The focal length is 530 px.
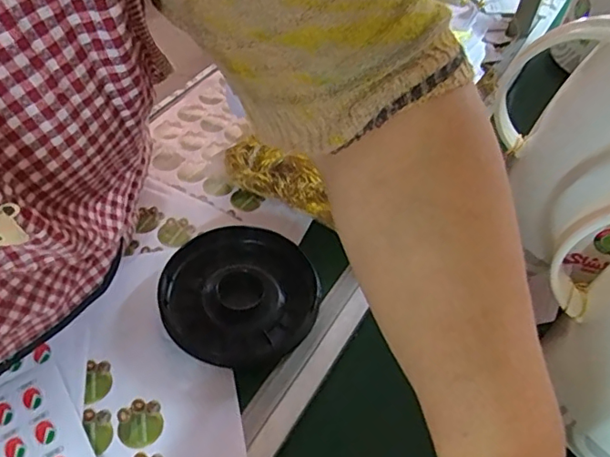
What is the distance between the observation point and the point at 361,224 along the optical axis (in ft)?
0.902

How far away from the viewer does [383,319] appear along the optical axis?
27.4 cm

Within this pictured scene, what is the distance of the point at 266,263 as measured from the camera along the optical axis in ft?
1.673

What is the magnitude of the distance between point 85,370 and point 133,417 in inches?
2.43

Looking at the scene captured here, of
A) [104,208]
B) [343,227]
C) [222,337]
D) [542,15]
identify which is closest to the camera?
[343,227]

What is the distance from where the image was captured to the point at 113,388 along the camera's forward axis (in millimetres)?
438

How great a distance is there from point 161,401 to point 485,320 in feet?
0.968

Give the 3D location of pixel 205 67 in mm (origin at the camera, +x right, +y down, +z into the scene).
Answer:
(-139, -224, 745)

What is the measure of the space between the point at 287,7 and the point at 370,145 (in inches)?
3.02

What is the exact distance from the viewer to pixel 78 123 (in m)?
0.271

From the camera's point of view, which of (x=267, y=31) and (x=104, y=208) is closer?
(x=267, y=31)

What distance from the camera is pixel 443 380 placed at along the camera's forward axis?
0.752 ft

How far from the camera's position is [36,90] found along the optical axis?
24.1 centimetres

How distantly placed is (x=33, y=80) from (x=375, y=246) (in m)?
0.175

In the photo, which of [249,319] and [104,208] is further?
[249,319]

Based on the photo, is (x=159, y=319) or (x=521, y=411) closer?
(x=521, y=411)

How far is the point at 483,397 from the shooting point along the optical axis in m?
0.223

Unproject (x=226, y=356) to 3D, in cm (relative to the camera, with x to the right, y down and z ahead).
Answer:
(-6.7, 10.9, 45.8)

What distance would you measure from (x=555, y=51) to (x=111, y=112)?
2.333 ft

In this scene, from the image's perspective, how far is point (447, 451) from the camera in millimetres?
232

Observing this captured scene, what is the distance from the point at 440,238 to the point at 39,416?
347 mm

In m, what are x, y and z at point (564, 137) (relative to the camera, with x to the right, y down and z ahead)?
(0.265, -0.092, 0.545)

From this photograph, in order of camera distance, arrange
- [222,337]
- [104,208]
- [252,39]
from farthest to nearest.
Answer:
1. [222,337]
2. [104,208]
3. [252,39]
